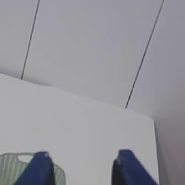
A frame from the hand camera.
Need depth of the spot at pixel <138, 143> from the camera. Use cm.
121
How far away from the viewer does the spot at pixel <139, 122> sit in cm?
135
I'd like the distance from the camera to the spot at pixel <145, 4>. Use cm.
124
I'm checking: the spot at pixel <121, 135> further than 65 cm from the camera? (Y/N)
Y.
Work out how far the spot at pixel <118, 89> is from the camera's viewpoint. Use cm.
138
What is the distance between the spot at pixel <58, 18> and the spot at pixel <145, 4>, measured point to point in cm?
29
